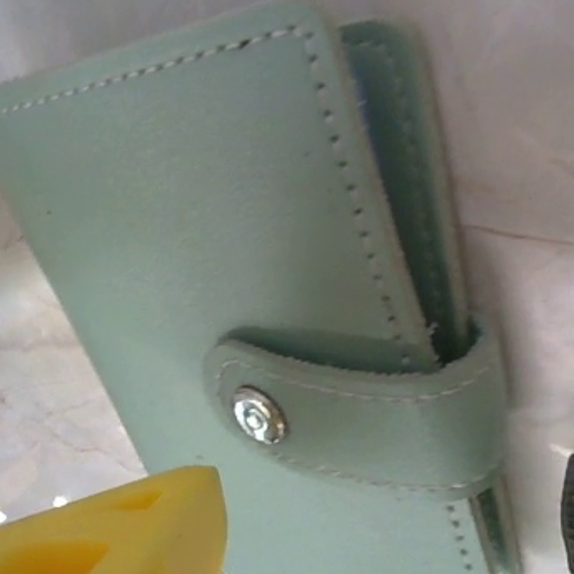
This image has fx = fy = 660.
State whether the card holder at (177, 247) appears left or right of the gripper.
Left
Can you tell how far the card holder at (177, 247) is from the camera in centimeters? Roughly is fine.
~9 centimeters
